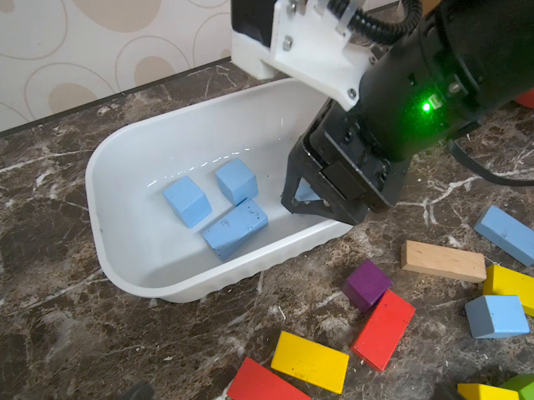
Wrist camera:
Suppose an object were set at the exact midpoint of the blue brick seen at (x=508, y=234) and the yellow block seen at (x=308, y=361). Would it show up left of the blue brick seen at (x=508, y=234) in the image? Yes.
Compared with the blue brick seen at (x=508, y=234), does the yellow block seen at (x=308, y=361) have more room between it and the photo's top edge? Yes.
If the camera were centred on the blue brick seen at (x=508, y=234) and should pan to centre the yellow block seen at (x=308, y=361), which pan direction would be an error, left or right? Right.
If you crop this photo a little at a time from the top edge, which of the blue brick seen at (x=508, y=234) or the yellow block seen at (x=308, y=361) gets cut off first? The blue brick.
